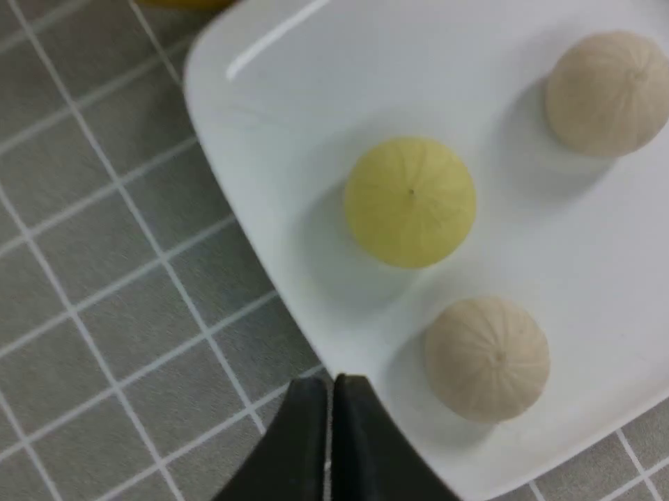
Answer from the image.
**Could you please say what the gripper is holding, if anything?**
It isn't holding anything

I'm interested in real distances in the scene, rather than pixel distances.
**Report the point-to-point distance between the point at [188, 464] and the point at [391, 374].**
Estimated: 0.104 metres.

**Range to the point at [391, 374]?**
It's 0.289 metres away.

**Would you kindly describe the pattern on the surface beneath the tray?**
A grid of light lines

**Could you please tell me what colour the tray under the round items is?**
The tray is white.

